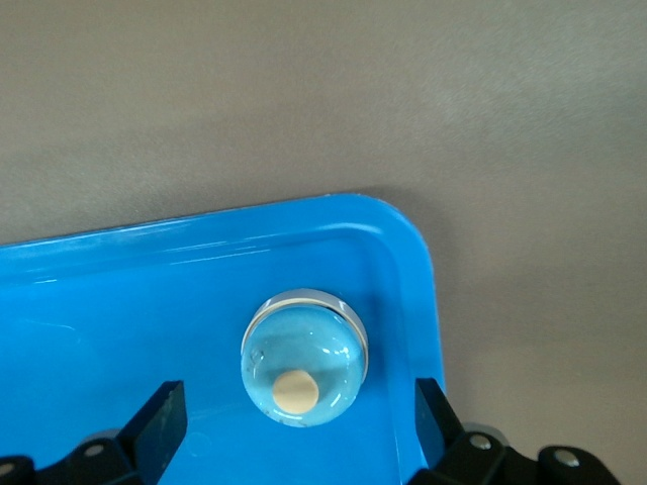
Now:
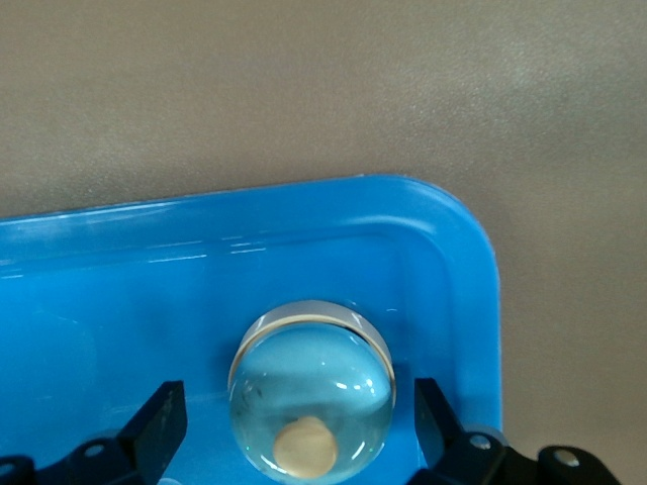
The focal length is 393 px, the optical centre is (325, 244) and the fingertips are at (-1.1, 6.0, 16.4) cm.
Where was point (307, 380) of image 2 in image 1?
[298, 345]
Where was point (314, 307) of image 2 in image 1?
[305, 293]
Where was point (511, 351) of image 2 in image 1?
[450, 323]
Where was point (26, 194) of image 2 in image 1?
[91, 215]
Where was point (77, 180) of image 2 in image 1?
[127, 203]
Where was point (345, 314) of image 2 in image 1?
[329, 299]
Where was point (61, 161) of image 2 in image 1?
[116, 190]
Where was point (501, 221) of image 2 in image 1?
[445, 224]
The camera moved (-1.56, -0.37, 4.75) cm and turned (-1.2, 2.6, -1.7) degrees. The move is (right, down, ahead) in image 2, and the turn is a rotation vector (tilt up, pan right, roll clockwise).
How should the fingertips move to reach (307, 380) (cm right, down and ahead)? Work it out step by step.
Match in image 1: (298, 345)
Lens distortion: small
Corrected for the turn = (298, 345) rotated by (1.2, -2.6, 1.7) degrees = (277, 336)
Parallax in y = 336 - 380 = -44 px
Pixels from centre = 336 - 244 = 92 px
Depth = (focal length * move down - pixels from centre * move ahead) / parallax = (393 * (-0.37) - 92 * 4.75) / (-44) = (-145.41 - 437) / (-44) = -582.41 / (-44) = 13.2 cm
Right of the camera = (x - centre x) * depth / focal length = (307 - 325) * 13.2 / 393 = -0.6 cm
Down from the camera = (y - centre y) * depth / focal length = (380 - 244) * 13.2 / 393 = 4.6 cm
Offset = (right, down, depth) - fingertips = (-0.6, 4.6, 13.2) - (-1.1, 6.0, 16.4) = (0.5, -1.4, -3.2) cm
If I closed now, would that point be between the fingertips? maybe
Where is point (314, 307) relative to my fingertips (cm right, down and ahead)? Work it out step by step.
Match in image 1: (305, 293)
Lens distortion: small
Corrected for the turn = (305, 293) rotated by (1.2, -2.6, 1.7) degrees = (286, 284)
Parallax in x = 286 - 314 = -28 px
Pixels from centre = 286 - 325 = -39 px
Depth = (focal length * move right - pixels from centre * move ahead) / parallax = (393 * (-1.56) - (-39) * 4.75) / (-28) = (-613.08 - (-185.25)) / (-28) = -427.83 / (-28) = 15.3 cm
Right of the camera = (x - centre x) * depth / focal length = (314 - 325) * 15.3 / 393 = -0.4 cm
Down from the camera = (y - centre y) * depth / focal length = (307 - 244) * 15.3 / 393 = 2.5 cm
Offset = (right, down, depth) - fingertips = (-0.4, 2.5, 15.3) - (-1.1, 6.0, 16.4) = (0.7, -3.5, -1.1) cm
If I closed now, would that point be between the fingertips? no
